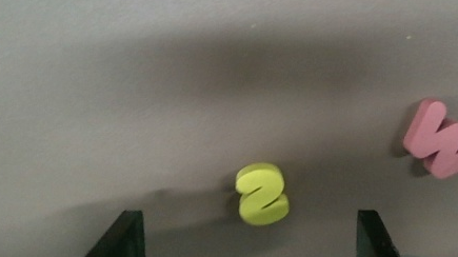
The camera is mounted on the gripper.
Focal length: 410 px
Would you say the yellow letter at 259,182 is wider than 0.04 m? Answer: nope
How far off is the yellow letter at 259,182 from whoever took this picture? Answer: approx. 0.166 m
how big is the yellow letter at 259,182 lengthwise Answer: approx. 0.026 m
